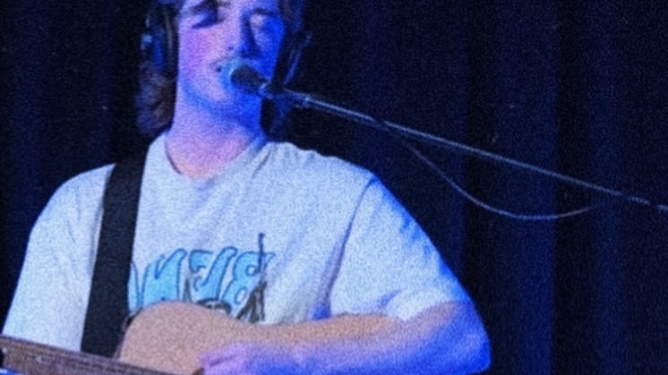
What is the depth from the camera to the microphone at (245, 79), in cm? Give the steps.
Edges: (225, 61), (275, 99)
Real span parallel to the image plane ≈ 10.1 cm
Apparent span = sqrt((275 - 225)^2 + (99 - 61)^2) = 63 px
Focal length ≈ 3350 px
Distance from the camera = focal length * real span / apparent span = 3350 * 10.1 / 63 = 537.1 cm
